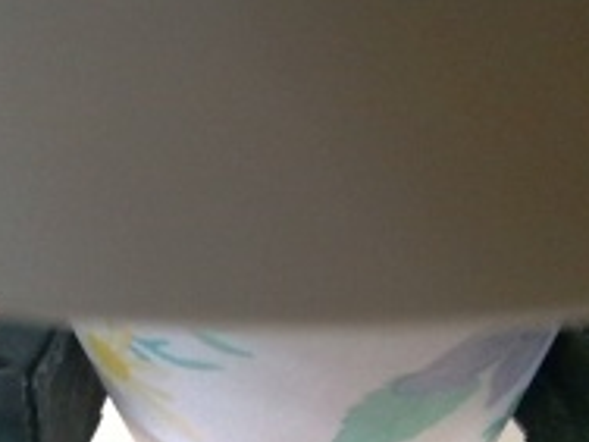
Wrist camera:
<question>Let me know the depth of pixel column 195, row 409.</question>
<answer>0.062 m</answer>
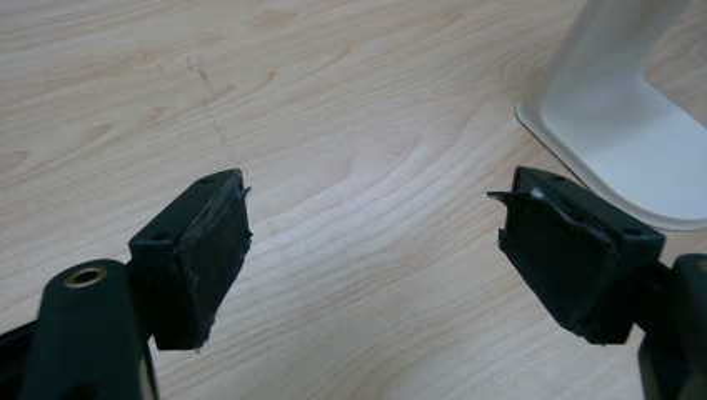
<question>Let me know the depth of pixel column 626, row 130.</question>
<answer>0.243 m</answer>
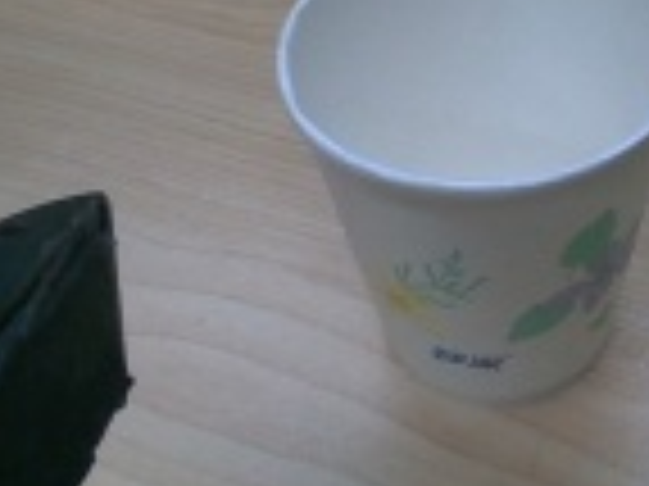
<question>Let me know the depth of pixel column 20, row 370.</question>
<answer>0.076 m</answer>
